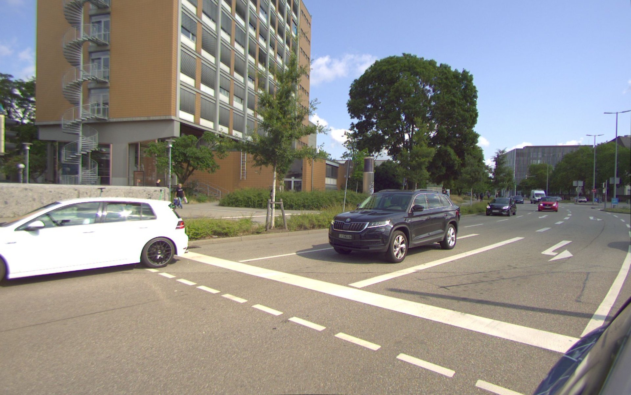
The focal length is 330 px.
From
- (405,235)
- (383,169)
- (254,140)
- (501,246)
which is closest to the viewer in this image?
(405,235)

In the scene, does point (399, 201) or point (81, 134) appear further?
point (81, 134)

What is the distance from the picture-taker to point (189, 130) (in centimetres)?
3524

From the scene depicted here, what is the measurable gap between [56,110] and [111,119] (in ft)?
24.4

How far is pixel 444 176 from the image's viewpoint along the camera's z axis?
146 ft

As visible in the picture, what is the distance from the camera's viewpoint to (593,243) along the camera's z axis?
1035 cm

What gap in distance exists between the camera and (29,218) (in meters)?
5.53

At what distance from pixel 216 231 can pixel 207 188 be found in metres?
24.6

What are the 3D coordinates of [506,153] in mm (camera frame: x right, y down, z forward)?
(22597, -4484, 37698)

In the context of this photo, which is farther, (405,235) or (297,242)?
(297,242)

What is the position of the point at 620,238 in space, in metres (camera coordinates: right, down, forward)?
(10.91, 1.51, 11.49)

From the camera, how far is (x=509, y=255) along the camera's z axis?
8.09 metres

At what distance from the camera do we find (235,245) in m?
9.79

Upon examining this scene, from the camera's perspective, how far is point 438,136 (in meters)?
39.6

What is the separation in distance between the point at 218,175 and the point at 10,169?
72.9ft

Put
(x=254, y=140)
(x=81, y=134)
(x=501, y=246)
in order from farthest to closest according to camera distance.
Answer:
(x=81, y=134), (x=254, y=140), (x=501, y=246)

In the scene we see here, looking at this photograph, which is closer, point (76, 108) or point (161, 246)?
point (161, 246)

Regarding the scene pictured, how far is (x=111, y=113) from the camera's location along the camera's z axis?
32.3 meters

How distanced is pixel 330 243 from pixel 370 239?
107cm

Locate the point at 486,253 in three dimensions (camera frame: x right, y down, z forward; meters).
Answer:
(4.51, 1.48, 8.39)

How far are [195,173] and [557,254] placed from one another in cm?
3196

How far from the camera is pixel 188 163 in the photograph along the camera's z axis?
2807cm

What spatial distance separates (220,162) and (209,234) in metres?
23.9
